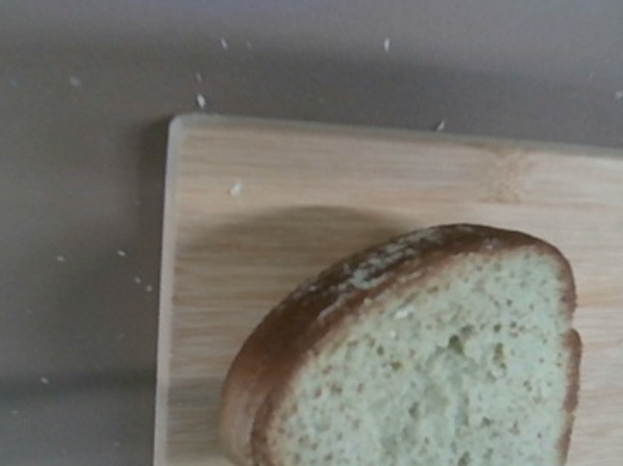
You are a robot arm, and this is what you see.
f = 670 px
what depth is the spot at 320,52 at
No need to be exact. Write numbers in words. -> Nineteen centimetres
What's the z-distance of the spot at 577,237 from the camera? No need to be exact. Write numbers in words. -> Twenty-two centimetres
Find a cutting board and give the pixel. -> 356,172
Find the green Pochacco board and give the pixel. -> Not found
